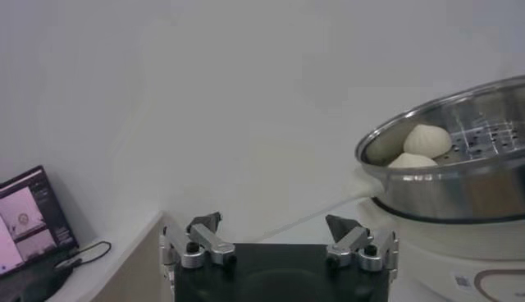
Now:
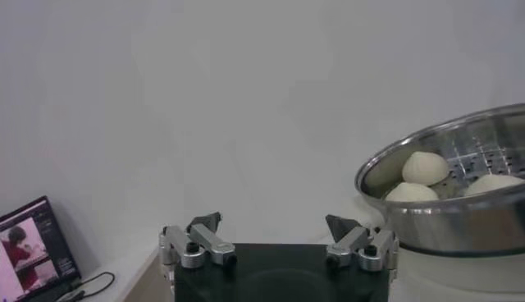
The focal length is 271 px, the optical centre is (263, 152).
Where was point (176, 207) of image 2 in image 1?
[173, 179]
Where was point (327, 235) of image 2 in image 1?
[325, 211]
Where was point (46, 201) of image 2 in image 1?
[42, 171]
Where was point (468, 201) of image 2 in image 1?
[470, 166]
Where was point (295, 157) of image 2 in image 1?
[295, 131]
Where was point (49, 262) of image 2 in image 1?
[46, 231]
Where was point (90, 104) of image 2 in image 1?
[85, 72]
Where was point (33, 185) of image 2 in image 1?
[28, 154]
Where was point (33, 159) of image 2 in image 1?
[27, 128]
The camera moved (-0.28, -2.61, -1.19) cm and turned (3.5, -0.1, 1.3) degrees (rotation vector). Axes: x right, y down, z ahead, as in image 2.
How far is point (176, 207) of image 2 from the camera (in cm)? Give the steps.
In image 1: (173, 179)
Lens distortion: small
Corrected for the turn = (173, 179) rotated by (-3.5, 0.1, -1.3) degrees = (174, 198)
Shift in y = 198 - 207 = -9 px, too small to triangulate
Depth ≈ 76.3 cm
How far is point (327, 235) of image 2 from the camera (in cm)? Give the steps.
In image 1: (325, 211)
Lens distortion: small
Corrected for the turn = (325, 211) rotated by (-3.5, 0.1, -1.3) degrees = (328, 227)
Shift in y = 227 - 235 = -8 px, too small to triangulate
Depth ≈ 76.1 cm
